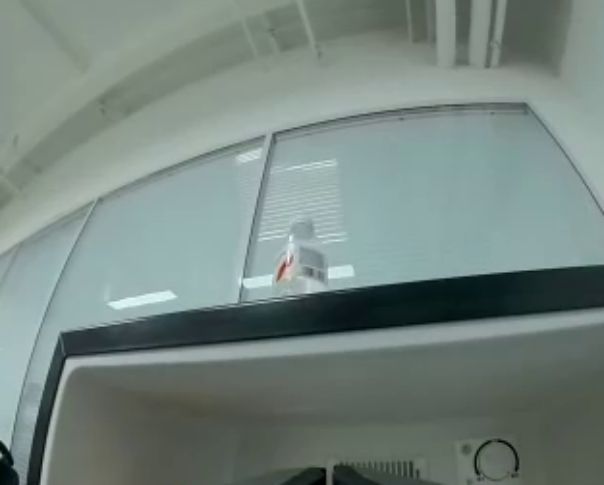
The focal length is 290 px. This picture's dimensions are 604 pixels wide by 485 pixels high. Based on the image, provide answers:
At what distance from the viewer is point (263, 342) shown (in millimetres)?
125

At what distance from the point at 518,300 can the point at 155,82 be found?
108.14 inches

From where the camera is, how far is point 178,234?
1.055 m

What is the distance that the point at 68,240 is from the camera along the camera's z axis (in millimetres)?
1445

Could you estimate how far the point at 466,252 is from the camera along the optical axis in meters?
0.677

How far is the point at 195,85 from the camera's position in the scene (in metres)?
2.101

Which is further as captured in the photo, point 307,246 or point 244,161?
point 244,161

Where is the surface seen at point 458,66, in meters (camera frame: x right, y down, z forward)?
(0.722, -0.901, 1.278)

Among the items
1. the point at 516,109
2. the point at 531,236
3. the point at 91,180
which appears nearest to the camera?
the point at 531,236

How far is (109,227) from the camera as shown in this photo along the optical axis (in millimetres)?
1306

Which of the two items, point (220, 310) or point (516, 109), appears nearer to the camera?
point (220, 310)

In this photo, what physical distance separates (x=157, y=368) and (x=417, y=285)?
141mm

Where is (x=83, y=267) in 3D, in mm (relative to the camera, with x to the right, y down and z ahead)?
(-986, 63, 1185)

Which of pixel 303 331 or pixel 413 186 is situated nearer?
pixel 303 331

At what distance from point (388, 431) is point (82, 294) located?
130.4cm

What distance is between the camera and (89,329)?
0.563ft

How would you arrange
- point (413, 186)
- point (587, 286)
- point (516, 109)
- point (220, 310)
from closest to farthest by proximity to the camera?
point (587, 286) < point (220, 310) < point (413, 186) < point (516, 109)

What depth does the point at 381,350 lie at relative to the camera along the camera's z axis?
0.109 meters

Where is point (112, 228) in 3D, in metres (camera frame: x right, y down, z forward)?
(-0.874, -0.098, 1.278)

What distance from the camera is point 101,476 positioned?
143 millimetres

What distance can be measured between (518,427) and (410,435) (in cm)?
11.4

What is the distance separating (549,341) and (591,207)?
0.940 m

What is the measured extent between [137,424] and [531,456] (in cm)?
36.5
